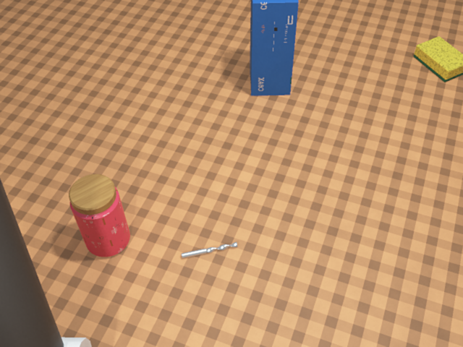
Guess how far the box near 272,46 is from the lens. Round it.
roughly 97 centimeters
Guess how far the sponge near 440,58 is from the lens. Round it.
roughly 108 centimeters
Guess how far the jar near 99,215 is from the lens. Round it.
roughly 75 centimeters
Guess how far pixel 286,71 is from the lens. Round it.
roughly 102 centimeters
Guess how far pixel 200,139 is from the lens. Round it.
roughly 99 centimeters
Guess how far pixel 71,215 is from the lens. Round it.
roughly 89 centimeters
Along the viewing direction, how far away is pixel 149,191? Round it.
roughly 92 centimeters
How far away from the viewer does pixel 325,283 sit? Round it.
roughly 80 centimeters
